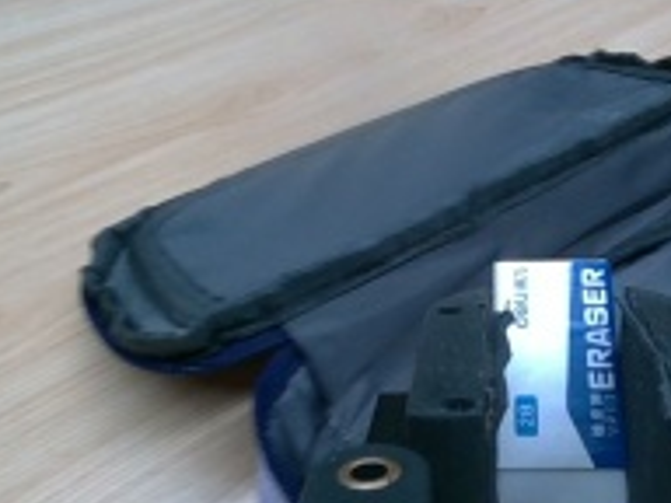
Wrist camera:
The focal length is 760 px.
distance camera to the point at column 501, row 316: 3.9 in.
closer to camera (the point at column 616, row 207 vs the point at column 309, row 389): The point at column 309, row 389.
the point at column 29, row 483 z-depth: 8.3 in.
the point at column 85, row 15 vs the point at column 595, row 312 closest: The point at column 595, row 312.
